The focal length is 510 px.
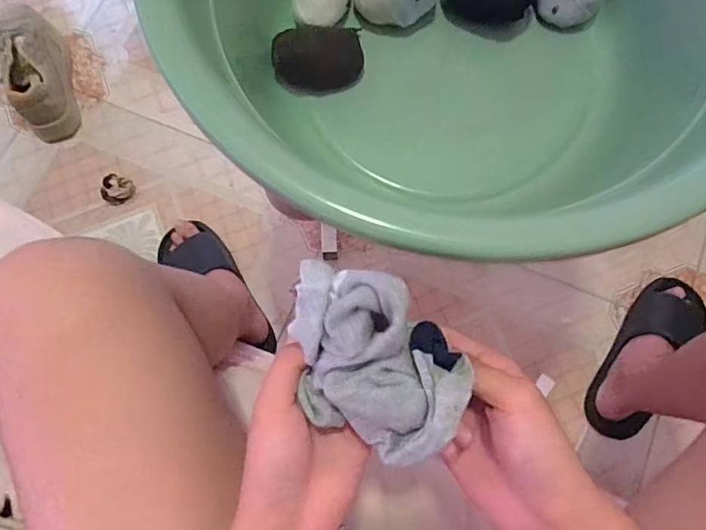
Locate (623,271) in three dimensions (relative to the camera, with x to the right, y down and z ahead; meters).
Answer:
(0.477, 0.011, 0.903)

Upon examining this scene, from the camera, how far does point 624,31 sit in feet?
1.632

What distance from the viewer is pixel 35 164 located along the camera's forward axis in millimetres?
910

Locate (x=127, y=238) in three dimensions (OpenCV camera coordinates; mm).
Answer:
(-398, -47, 901)

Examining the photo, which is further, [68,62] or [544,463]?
[68,62]

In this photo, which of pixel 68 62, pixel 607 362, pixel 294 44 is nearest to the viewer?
pixel 294 44

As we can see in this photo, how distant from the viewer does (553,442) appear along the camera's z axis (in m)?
0.283

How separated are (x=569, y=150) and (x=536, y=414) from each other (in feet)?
0.988

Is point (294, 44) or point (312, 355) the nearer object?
point (312, 355)

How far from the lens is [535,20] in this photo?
51.8 cm

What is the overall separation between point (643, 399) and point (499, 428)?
496mm

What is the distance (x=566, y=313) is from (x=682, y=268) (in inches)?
9.21

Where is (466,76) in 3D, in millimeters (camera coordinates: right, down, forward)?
(118, -196, 532)

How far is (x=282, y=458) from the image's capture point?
280mm

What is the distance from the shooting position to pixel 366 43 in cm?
51.2

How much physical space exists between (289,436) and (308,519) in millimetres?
48

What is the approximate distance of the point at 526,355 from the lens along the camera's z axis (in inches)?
34.04

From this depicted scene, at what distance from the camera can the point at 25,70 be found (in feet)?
2.930

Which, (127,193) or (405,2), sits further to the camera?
(127,193)

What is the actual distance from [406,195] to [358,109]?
105 millimetres

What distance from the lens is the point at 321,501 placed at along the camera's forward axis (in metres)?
0.293

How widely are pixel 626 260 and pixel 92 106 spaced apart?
1021mm

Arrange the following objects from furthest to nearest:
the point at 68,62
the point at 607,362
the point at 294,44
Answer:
the point at 68,62
the point at 607,362
the point at 294,44
